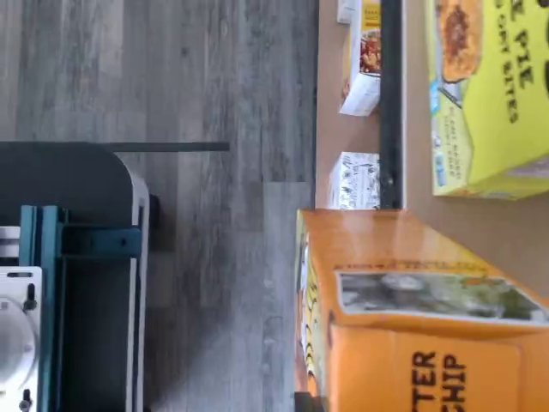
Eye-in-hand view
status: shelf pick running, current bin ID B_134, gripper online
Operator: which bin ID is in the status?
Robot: B_134
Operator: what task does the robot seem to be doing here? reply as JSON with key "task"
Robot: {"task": "picking or handling a packaged food box at a shelf"}
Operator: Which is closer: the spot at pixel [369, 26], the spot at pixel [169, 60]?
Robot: spot at pixel [369, 26]
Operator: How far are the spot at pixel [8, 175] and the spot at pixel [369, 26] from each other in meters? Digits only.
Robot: 0.556
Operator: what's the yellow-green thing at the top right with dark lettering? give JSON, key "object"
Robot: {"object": "snack box"}
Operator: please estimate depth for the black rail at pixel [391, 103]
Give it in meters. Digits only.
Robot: 0.349
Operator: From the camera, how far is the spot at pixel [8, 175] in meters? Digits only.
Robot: 0.710
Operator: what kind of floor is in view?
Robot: grey wood-look planks
